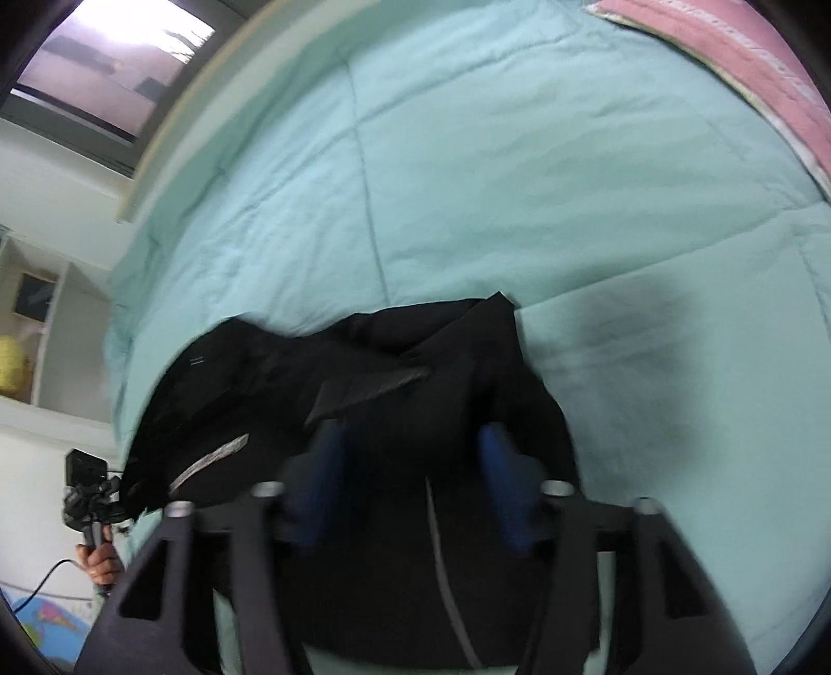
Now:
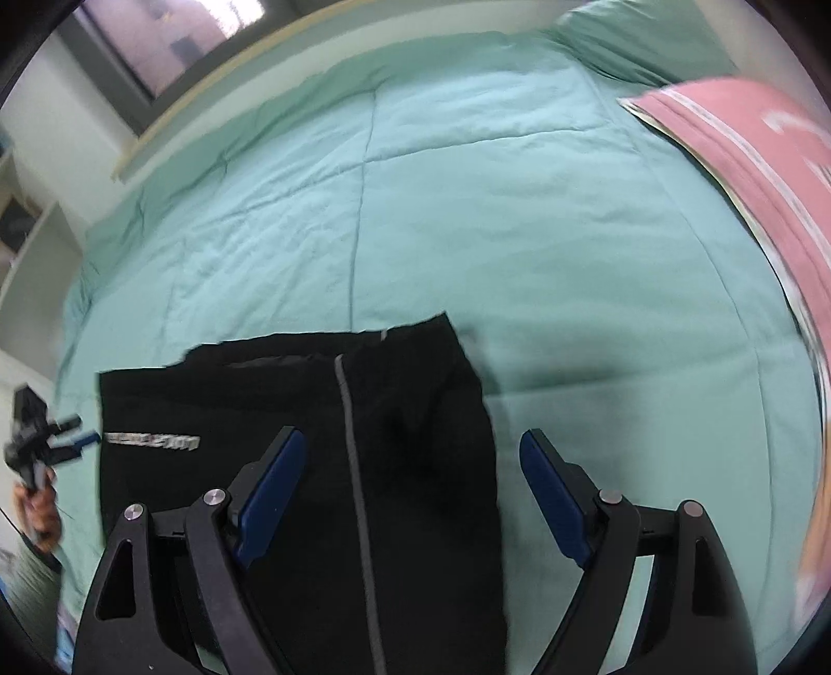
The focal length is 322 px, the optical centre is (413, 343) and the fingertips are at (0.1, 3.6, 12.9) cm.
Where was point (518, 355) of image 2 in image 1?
[549, 257]
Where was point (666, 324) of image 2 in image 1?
[692, 200]
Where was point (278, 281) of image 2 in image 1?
[301, 255]
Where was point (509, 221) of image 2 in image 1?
[509, 137]
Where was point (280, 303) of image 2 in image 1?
[309, 273]
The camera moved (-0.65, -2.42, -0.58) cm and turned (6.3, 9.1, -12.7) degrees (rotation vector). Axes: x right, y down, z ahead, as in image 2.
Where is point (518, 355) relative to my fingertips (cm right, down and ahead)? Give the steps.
Same point in image 1: (549, 257)
Lens distortion: too large to triangulate
Estimated depth ≈ 21.0 cm
Right of the camera ≈ 7.2 cm
Down from the camera ≈ 0.8 cm
From the fingertips = (right, down, depth) − fingertips = (7.2, 0.8, 21.0) − (0.1, 3.6, 12.9) = (7.1, -2.8, 8.1) cm
Would the fingertips close on that exact spot? no
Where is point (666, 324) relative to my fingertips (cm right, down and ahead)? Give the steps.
Same point in image 1: (692, 200)
Lens distortion: too large to triangulate
Estimated depth ≈ 17.7 cm
Right of the camera ≈ 18.2 cm
Down from the camera ≈ -1.4 cm
From the fingertips = (right, down, depth) − fingertips = (18.2, -1.4, 17.7) − (0.1, 3.6, 12.9) = (18.1, -5.0, 4.8) cm
Would the fingertips close on that exact spot? no
